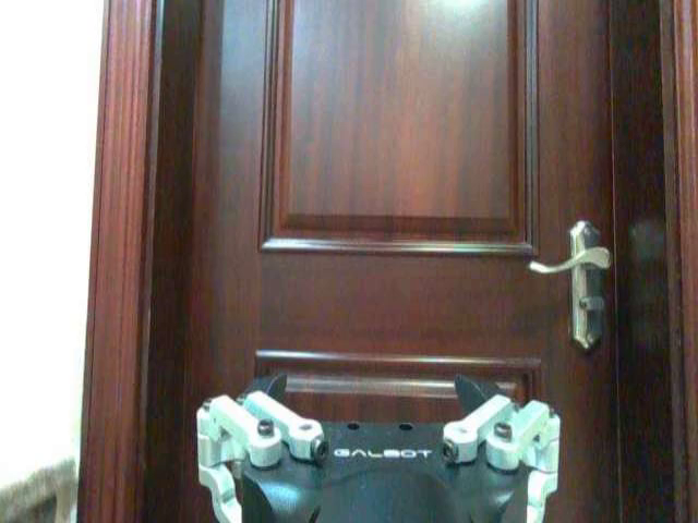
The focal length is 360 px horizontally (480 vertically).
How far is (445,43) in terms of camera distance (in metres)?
0.582

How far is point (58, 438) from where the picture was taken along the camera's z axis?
0.471 metres

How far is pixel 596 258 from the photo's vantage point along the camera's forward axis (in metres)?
0.503

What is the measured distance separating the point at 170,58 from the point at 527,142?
1.814 feet

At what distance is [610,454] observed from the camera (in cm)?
53.3

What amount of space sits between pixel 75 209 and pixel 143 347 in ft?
0.567

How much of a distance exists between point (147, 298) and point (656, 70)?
72.5 cm

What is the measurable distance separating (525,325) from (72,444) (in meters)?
0.644

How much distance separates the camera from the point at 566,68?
0.568 meters

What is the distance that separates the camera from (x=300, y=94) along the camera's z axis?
1.920 ft

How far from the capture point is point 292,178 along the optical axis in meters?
0.576

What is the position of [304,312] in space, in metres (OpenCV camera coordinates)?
(-0.077, 0.054, 0.560)

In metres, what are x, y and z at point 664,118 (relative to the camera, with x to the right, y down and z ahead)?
(0.414, -0.148, 0.467)

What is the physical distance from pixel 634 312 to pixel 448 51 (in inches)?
16.07

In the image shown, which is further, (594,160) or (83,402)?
(594,160)

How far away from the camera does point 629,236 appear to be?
1.689ft

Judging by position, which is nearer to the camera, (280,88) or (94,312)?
(94,312)

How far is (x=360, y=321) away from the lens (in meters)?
0.556

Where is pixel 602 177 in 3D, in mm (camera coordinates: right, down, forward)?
(393, -106, 554)

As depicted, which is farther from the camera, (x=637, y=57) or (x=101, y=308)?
(x=637, y=57)

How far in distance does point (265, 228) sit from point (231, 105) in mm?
167
